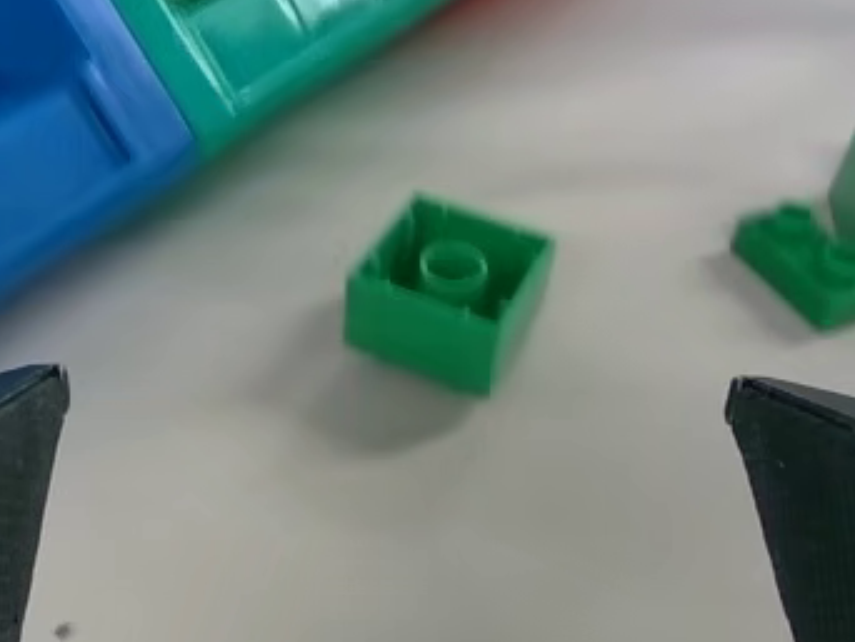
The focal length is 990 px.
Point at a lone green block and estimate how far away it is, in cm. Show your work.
Position in the image: (448, 291)
Opposite edges: (412, 369), (474, 216)
Size in the image = sqrt((474 - 412)^2 + (369 - 216)^2) = 165 px
Actual size ≈ 3.4 cm
Distance = focal length * actual size / size in the image = 990 * 3.4 / 165 = 20.4 cm
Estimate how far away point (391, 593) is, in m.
0.16
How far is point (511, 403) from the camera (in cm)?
19.1
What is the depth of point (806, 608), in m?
0.09
